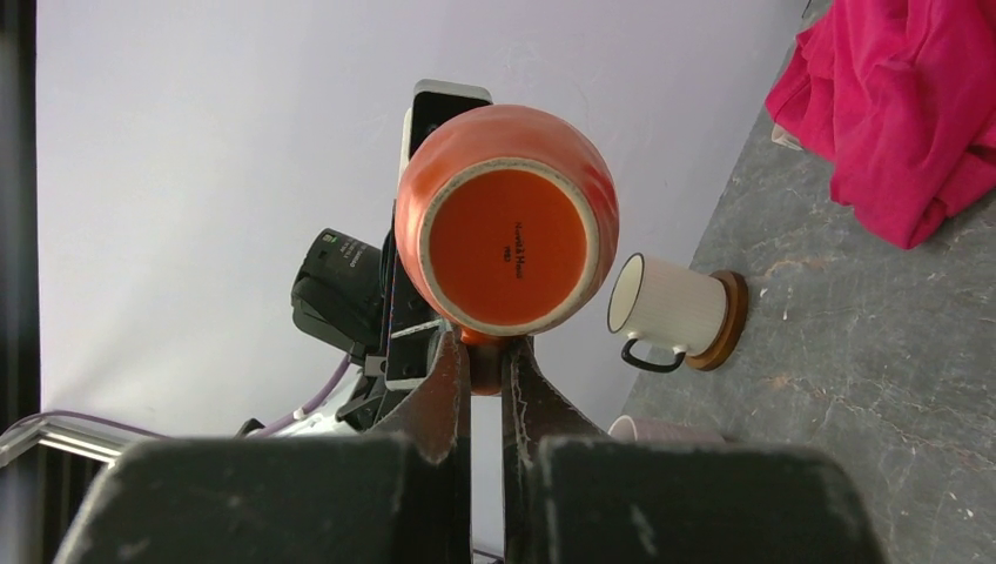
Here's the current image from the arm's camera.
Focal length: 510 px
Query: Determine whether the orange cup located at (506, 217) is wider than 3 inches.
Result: No.
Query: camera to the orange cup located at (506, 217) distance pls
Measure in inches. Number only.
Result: 4.0
